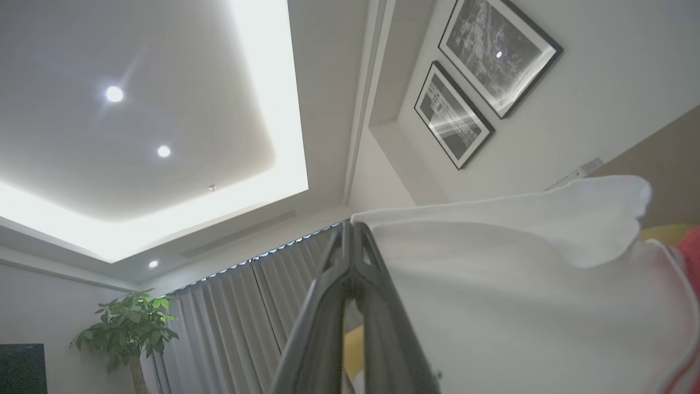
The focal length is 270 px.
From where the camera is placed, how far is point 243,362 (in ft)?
10.245

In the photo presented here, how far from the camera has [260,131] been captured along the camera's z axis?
2.321m

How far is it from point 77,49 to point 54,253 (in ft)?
6.117

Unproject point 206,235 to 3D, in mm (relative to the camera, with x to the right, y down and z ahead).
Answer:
(-1690, 316, 3138)

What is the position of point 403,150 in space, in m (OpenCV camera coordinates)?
(0.447, -0.484, 2.230)

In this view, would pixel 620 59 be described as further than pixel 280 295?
No

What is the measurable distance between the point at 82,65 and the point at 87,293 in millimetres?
2278

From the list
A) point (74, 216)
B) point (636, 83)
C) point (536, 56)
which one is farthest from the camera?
point (74, 216)

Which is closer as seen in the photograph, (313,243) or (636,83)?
(636,83)

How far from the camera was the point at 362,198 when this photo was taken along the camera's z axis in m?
3.176

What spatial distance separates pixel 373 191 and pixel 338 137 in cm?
65.4

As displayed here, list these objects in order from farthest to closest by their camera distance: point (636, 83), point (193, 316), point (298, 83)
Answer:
point (193, 316)
point (298, 83)
point (636, 83)

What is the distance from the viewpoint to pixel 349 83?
2068 mm

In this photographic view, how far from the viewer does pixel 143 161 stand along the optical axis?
6.769 feet

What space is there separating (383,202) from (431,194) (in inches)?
23.87

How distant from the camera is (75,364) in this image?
6.711 feet

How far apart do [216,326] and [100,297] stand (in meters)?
1.233

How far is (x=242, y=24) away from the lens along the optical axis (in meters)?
1.517

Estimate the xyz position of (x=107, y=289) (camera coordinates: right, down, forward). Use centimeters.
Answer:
(-264.3, 87.9, 281.4)

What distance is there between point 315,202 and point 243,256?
1216mm

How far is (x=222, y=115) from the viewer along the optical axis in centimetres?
202.5

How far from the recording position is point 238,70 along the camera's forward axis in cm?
175.7
